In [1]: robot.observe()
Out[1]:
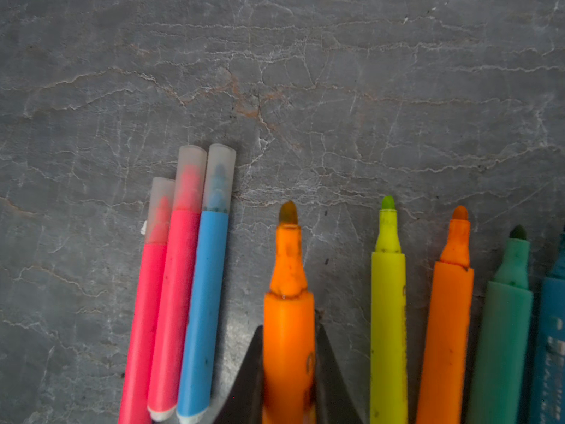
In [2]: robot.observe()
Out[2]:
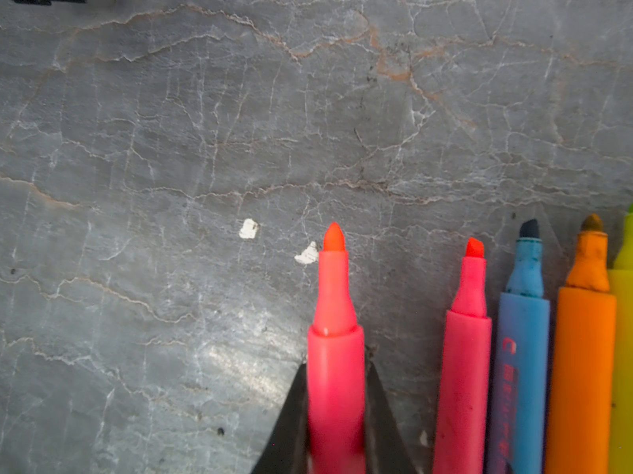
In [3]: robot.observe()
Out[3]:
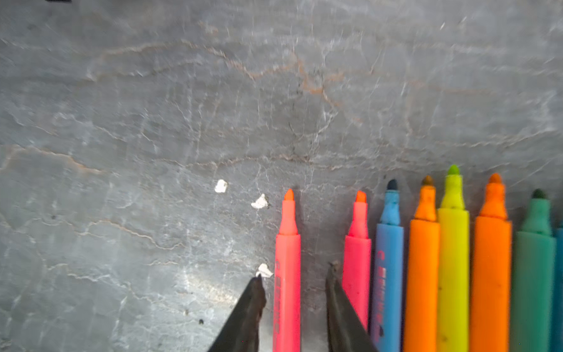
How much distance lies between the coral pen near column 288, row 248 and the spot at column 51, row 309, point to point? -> 16.5 centimeters
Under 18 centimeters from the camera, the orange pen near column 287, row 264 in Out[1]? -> Yes
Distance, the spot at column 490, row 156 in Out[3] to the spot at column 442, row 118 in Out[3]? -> 3.7 centimeters
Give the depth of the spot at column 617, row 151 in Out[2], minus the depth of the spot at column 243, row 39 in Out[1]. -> -6.0 centimeters
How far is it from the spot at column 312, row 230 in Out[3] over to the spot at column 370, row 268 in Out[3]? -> 4.1 centimeters
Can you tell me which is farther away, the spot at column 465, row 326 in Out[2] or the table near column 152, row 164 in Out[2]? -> The table near column 152, row 164 in Out[2]
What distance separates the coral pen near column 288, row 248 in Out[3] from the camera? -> 12.5 centimeters
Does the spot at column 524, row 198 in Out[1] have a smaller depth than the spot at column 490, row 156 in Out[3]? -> Yes
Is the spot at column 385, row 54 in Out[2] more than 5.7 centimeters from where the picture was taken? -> Yes
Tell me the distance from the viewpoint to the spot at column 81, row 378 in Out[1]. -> 14.9 centimeters
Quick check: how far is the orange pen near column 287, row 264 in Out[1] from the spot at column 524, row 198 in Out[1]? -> 11.9 centimeters
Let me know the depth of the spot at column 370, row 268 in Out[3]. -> 13.0 centimeters
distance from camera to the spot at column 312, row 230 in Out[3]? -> 13.9 centimeters
